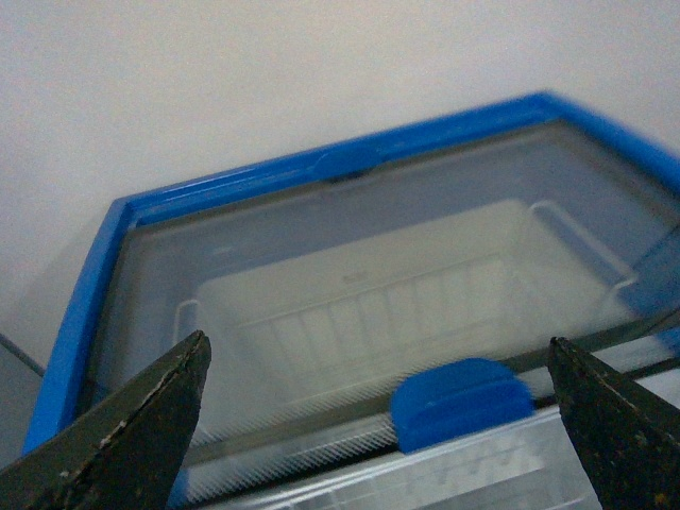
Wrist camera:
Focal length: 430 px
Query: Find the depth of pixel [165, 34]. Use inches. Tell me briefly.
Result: Relative to the camera, pixel [165, 34] sits at a depth of 14.4in.
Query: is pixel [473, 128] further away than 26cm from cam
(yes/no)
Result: Yes
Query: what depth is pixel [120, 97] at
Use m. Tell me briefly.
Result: The z-distance from the camera to pixel [120, 97] is 0.391m.
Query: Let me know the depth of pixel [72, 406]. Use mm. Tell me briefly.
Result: The z-distance from the camera to pixel [72, 406] is 271mm.
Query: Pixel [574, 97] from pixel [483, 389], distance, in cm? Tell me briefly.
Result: The Euclidean distance from pixel [574, 97] to pixel [483, 389] measures 42.9cm.
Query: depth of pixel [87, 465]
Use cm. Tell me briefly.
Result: The distance between the lens and pixel [87, 465] is 6.0cm.
